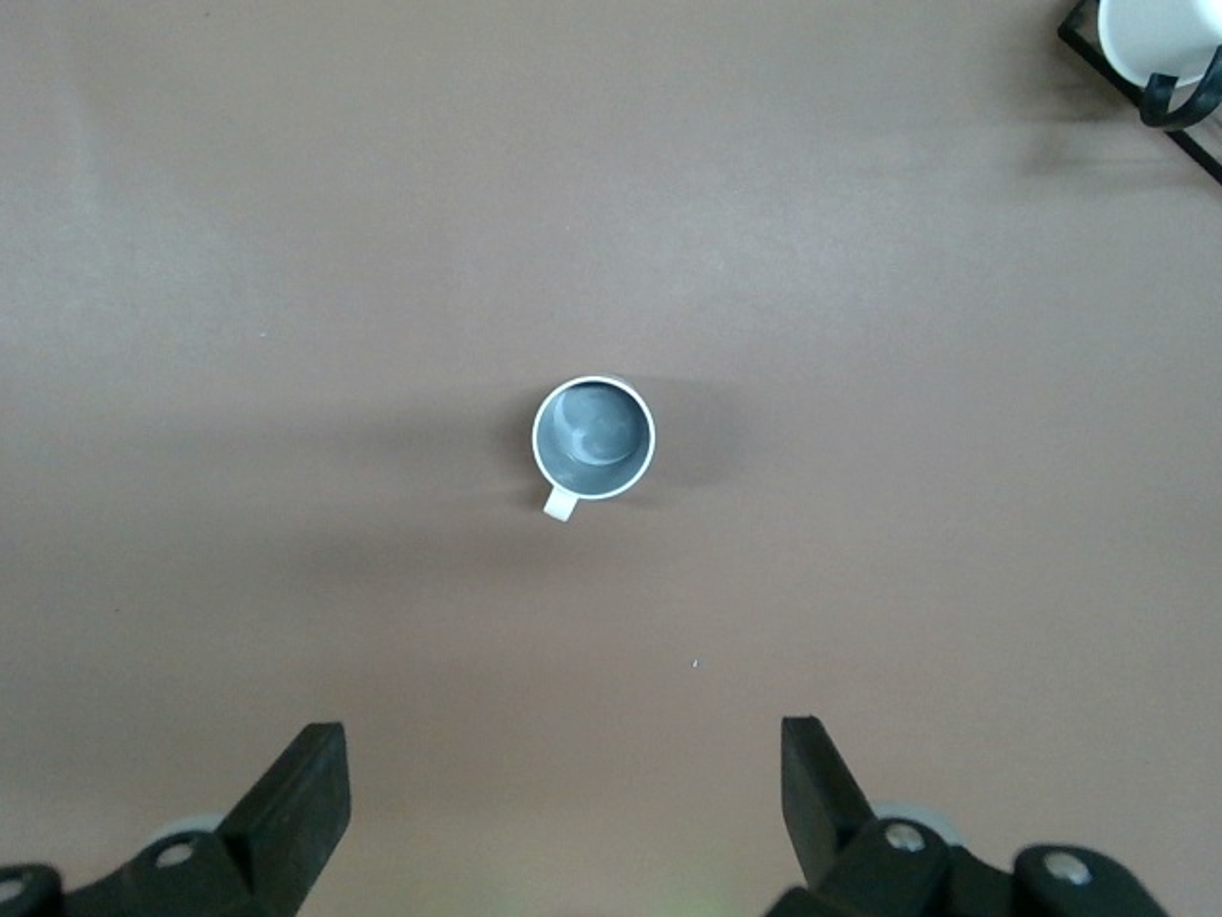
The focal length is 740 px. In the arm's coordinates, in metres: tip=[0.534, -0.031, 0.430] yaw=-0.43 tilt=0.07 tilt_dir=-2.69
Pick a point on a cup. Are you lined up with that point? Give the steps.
Cup: pixel (592, 434)
Spot straight below the gripper: (622, 443)
Offset right in the picture ≈ -0.023 m
Offset up in the picture ≈ 0.007 m
Picture right, in the arm's axes = (cos(yaw), sin(yaw)) = (cos(-0.43), sin(-0.43)) = (0.909, -0.417)
Picture up, in the arm's axes = (-sin(yaw), cos(yaw)) = (0.417, 0.909)
Move = offset right × picture right + offset up × picture up = -0.023 × (0.909, -0.417) + 0.007 × (0.417, 0.909) = (-0.018, 0.016) m
Goal = tip + move = (0.534, -0.031) + (-0.018, 0.016) = (0.516, -0.015) m
Distance to move = √((-0.018)² + 0.016²) = 0.024 m
Lined up (within 0.02 m)? 0.024 ≥ 0.02, so no
